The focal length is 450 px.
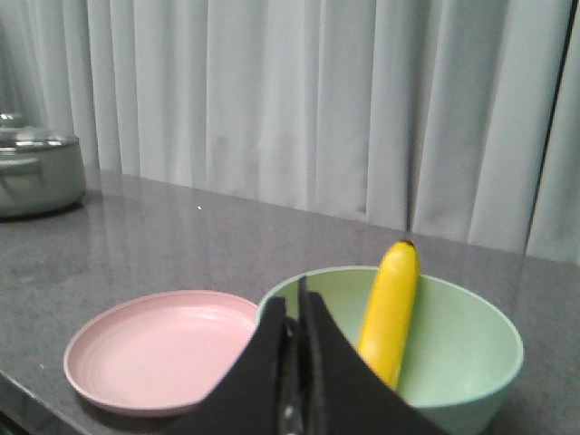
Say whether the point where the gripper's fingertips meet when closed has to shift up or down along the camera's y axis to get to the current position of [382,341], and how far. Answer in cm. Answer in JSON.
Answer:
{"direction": "down", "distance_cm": 8.1}

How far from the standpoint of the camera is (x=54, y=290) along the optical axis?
1.974 ft

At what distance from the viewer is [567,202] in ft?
2.283

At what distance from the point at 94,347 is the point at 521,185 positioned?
65.5 centimetres

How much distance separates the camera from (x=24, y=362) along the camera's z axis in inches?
17.71

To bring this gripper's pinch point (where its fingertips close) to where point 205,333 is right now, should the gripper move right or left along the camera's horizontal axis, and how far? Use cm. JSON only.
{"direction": "left", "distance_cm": 9.4}

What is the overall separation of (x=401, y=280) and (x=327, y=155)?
1.736 feet

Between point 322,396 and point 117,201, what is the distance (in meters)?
1.025

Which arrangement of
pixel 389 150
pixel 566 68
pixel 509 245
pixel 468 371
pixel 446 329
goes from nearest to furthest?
pixel 468 371 < pixel 446 329 < pixel 566 68 < pixel 509 245 < pixel 389 150

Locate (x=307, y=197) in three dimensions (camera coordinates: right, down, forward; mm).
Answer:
(44, -22, 956)

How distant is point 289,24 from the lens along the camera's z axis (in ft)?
2.901

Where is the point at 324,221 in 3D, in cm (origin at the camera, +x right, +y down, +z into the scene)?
(7.6, 2.9, 89.8)

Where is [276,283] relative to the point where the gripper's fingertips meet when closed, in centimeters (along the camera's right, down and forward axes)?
(-1.8, 7.5, 51.2)

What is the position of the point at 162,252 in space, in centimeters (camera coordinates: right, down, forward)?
(-20.4, 7.4, 73.2)

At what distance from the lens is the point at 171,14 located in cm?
106.8

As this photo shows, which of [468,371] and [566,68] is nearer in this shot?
[468,371]

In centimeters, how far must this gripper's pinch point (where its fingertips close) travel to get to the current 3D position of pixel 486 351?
30.6

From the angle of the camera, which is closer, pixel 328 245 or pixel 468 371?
pixel 468 371

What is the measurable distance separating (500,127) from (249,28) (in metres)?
0.532

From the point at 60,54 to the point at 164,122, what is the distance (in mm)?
451

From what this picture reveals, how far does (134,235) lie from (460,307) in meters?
0.595

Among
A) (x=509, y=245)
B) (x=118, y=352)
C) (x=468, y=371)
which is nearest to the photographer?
(x=468, y=371)

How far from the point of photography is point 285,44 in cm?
90.1

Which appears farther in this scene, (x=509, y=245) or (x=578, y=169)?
(x=509, y=245)

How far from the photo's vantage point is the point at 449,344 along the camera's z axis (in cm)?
40.2

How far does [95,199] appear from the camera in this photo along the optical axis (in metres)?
1.032

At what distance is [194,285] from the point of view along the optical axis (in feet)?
2.021
